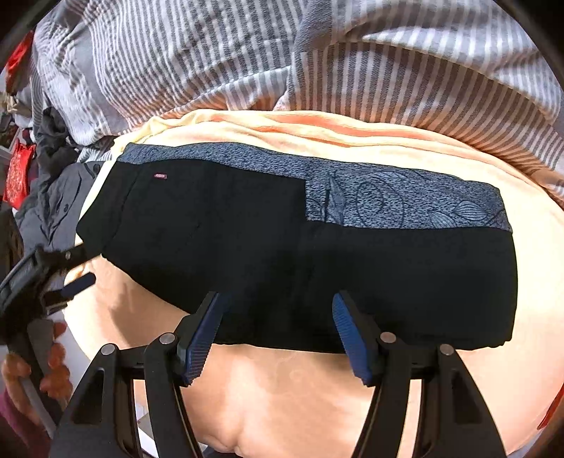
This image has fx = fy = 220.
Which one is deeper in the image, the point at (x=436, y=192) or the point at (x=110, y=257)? The point at (x=110, y=257).
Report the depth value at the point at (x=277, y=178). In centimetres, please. Approximately 22.6 centimetres.
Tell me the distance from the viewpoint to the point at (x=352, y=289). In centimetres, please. Approximately 16.9 centimetres.
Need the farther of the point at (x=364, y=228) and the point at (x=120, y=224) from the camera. The point at (x=120, y=224).
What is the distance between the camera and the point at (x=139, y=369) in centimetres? Approximately 6.0 centimetres.
